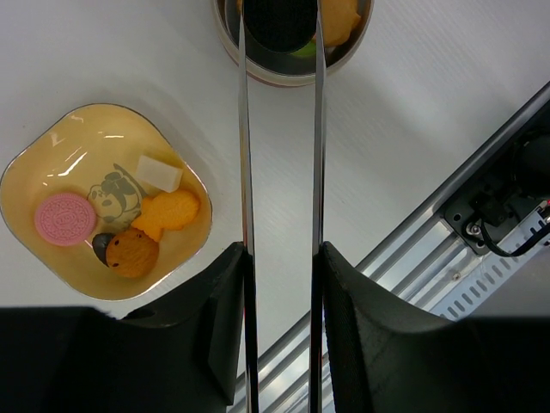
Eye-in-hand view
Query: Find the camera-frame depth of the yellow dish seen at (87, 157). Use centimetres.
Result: 28.1 cm.
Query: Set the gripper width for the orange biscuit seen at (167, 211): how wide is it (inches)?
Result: 1.3 in.
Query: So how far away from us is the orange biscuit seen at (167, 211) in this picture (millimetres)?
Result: 286 mm.
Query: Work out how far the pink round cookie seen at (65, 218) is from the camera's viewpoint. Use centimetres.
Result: 27.9 cm.
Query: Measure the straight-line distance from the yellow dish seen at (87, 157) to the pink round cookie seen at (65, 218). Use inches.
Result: 2.2 in.
